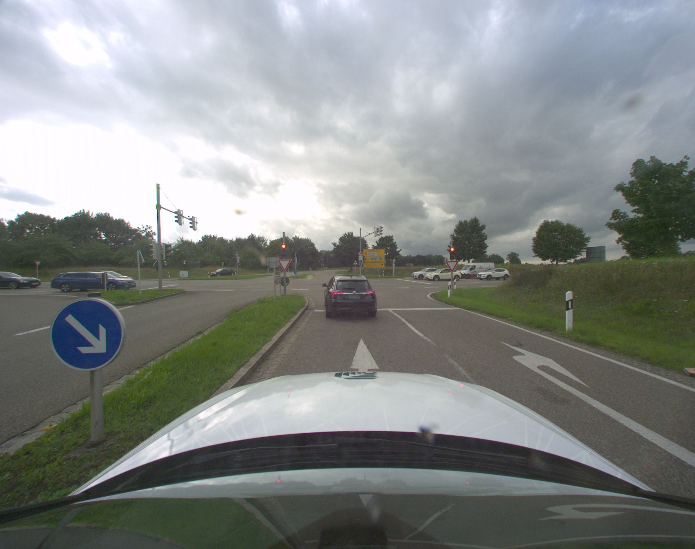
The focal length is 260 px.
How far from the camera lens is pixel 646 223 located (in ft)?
45.1

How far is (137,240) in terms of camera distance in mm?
49546

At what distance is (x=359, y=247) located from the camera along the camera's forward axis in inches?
2716

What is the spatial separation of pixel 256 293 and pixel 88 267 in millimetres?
48123

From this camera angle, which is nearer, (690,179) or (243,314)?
(243,314)

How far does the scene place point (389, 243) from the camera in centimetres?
5695

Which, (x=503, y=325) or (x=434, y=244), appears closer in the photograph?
(x=503, y=325)

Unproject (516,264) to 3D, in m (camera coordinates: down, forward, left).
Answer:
(-1.86, 59.70, -37.68)

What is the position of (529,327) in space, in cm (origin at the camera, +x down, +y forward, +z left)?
(150, 719, -490)

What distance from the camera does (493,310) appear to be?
33.0 ft

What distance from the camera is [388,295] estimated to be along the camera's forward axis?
1718 centimetres

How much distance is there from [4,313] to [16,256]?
44.5 meters

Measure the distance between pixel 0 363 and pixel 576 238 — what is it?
66.8m

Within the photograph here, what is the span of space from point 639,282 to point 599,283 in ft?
4.32

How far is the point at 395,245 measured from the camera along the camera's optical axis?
188 ft

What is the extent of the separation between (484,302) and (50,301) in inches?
932

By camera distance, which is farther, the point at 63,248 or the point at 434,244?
the point at 63,248

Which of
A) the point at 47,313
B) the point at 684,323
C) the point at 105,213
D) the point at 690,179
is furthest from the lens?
the point at 105,213

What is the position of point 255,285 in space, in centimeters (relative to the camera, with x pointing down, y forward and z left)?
(122, 2587, 961)

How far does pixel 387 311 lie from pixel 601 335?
6221 millimetres

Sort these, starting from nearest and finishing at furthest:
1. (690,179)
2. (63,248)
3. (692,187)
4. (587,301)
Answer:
(587,301) → (690,179) → (692,187) → (63,248)

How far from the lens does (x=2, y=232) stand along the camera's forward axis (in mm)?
47399

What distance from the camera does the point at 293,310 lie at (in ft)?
30.5
